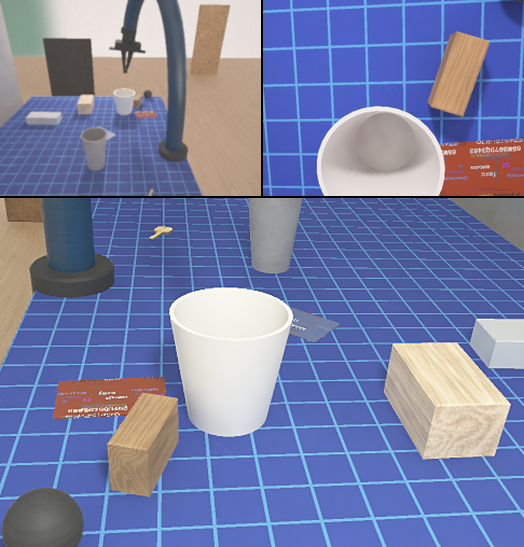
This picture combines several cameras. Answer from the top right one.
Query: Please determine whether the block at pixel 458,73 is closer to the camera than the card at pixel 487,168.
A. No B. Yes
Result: B. Yes
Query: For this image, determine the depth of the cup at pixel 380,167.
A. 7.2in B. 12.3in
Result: B. 12.3in
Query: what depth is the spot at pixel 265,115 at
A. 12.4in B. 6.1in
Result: A. 12.4in
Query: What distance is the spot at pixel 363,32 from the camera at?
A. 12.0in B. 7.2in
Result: A. 12.0in
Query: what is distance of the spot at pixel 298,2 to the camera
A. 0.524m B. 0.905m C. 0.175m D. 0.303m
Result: D. 0.303m
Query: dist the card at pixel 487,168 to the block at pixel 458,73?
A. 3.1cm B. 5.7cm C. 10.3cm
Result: C. 10.3cm
